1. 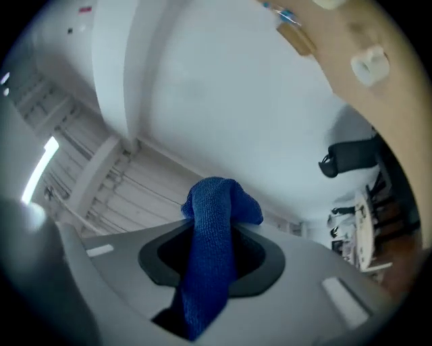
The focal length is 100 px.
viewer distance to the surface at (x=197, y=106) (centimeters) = 82
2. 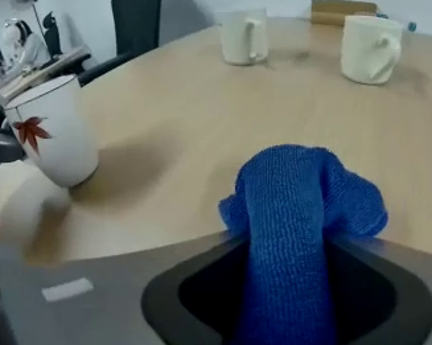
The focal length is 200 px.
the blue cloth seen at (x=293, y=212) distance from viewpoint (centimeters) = 8
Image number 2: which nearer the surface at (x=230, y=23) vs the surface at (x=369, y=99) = surface at (x=369, y=99)
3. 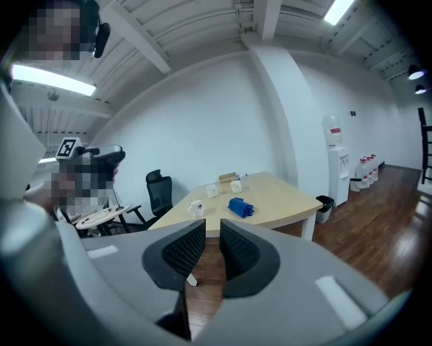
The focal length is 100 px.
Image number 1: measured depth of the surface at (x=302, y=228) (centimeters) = 297
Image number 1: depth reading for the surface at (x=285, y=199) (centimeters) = 178
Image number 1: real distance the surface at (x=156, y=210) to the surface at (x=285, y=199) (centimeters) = 237
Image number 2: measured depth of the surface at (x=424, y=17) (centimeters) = 29
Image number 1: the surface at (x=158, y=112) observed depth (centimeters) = 95
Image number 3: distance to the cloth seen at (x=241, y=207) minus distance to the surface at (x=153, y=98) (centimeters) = -91
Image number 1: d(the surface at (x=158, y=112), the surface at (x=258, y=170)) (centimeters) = 142
